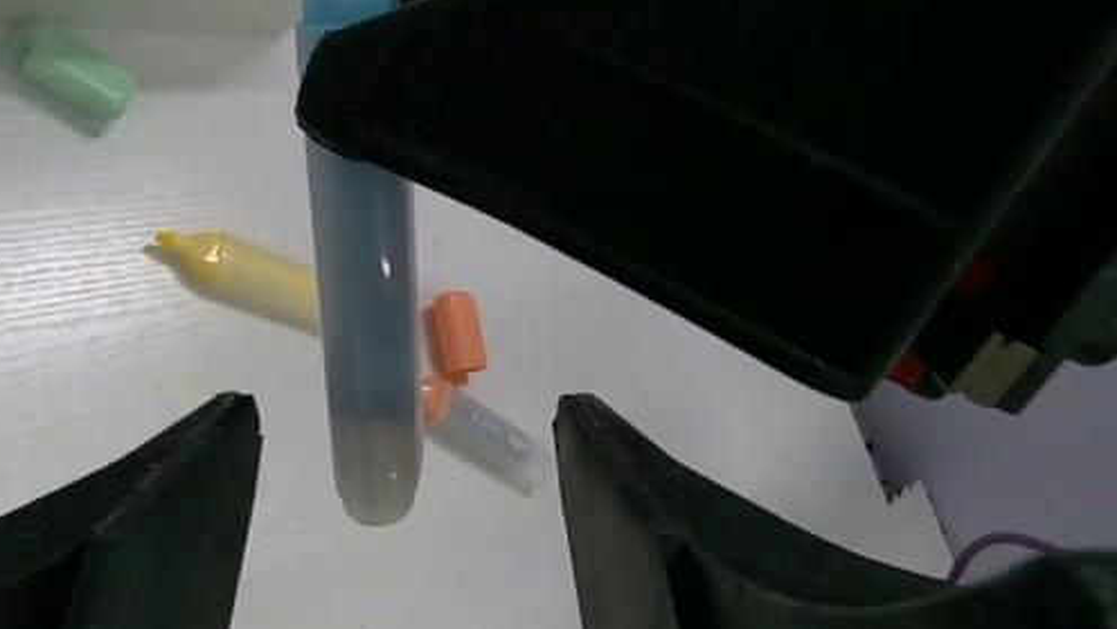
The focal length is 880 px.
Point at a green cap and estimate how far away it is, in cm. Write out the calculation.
Pixel: (73, 75)
Edges: (61, 100), (93, 52)
Size in the image = sqrt((93 - 61)**2 + (100 - 52)**2) = 58 px
Physical size ~ 2.3 cm
Distance from the camera = focal length * physical size / size in the image = 880 * 2.3 / 58 = 34.9 cm
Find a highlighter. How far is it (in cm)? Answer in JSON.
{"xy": [354, 278], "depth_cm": 12.7}
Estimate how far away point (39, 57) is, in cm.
33.1
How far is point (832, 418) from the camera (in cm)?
69.4
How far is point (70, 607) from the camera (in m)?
0.078
